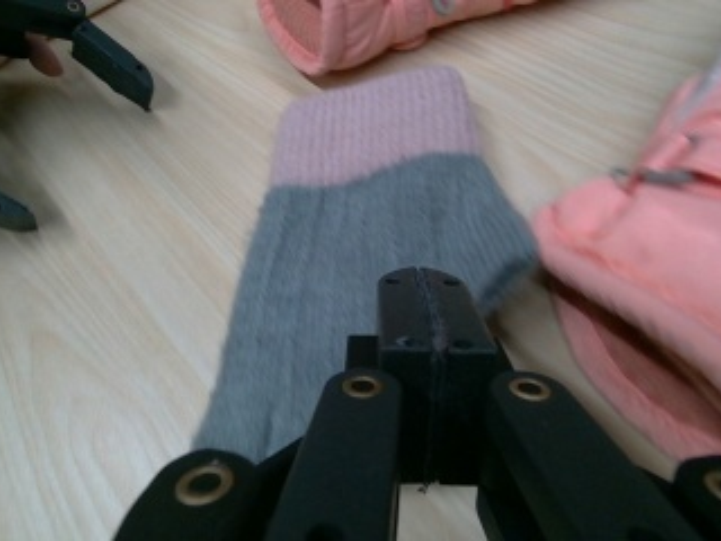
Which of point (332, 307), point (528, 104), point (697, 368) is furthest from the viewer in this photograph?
point (528, 104)

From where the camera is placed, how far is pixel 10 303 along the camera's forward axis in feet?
0.65

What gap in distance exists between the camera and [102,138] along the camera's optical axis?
244 millimetres

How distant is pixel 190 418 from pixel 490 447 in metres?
0.12

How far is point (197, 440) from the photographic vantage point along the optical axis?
5.97 inches

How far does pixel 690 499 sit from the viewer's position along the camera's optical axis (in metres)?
0.05

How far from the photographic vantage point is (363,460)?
2.17 inches

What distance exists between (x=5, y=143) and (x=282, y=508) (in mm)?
285

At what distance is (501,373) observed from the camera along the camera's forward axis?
73mm

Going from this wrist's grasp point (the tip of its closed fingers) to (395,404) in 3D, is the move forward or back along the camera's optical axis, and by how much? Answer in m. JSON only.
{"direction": "back", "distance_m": 0.047}

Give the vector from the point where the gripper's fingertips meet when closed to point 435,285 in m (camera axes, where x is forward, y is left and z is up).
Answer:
(-0.018, -0.004, 0.004)

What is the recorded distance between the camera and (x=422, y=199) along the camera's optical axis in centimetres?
18.2

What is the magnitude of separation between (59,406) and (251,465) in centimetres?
14.5

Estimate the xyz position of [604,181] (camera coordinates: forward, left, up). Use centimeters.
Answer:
(14.2, -7.2, 2.6)

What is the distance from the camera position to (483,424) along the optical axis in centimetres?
7.5

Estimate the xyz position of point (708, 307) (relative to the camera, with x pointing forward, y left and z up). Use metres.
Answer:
(0.104, -0.075, -0.008)

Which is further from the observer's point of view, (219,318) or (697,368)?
(219,318)

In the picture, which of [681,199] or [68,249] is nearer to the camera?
[681,199]

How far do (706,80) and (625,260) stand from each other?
0.273 ft

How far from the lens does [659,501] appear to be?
0.157 feet

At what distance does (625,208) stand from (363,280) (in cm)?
8.3

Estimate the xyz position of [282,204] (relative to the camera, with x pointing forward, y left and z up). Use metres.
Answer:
(0.198, 0.031, 0.027)

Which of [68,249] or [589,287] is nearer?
[589,287]

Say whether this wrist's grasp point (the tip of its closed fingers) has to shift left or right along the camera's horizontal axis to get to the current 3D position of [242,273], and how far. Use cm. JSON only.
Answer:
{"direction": "left", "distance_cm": 5.5}

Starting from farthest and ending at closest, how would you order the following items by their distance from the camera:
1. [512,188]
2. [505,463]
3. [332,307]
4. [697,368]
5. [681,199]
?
[512,188]
[332,307]
[681,199]
[697,368]
[505,463]

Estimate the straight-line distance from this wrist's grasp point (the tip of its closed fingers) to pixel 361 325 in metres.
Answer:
0.05

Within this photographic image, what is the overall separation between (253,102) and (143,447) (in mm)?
163
